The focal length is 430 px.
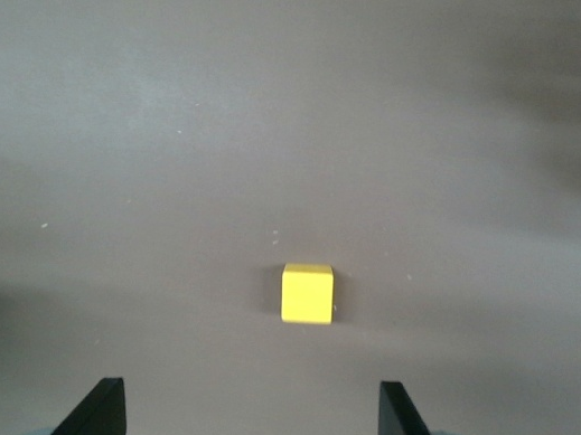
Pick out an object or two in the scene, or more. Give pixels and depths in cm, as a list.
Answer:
- block (307,296): 42.3 cm

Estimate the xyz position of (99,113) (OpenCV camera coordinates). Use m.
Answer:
(-0.210, -0.114, 0.476)

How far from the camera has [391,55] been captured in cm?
44.8

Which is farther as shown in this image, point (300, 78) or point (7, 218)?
point (7, 218)

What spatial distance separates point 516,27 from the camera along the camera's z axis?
43.7 cm

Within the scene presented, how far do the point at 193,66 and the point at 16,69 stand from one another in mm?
202

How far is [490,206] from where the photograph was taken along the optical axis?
0.449 metres

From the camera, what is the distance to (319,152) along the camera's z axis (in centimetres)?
46.0

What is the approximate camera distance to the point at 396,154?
17.86 inches

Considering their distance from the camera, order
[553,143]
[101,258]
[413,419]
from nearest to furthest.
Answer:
[413,419]
[553,143]
[101,258]

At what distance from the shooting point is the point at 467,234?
1.486 feet

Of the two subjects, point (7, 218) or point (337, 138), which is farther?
point (7, 218)

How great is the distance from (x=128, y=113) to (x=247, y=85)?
5.32 inches

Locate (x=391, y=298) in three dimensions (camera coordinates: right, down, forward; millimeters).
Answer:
(108, 87, 464)

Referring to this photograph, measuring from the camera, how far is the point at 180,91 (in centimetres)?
46.7

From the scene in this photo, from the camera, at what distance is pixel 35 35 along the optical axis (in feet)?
1.562

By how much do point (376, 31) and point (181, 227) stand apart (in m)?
0.290

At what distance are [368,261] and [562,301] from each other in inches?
8.08
